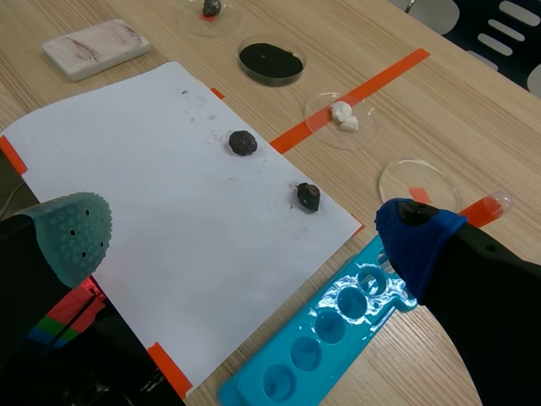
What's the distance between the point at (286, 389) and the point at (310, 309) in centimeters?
5.9 cm.
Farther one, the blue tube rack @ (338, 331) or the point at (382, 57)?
The point at (382, 57).
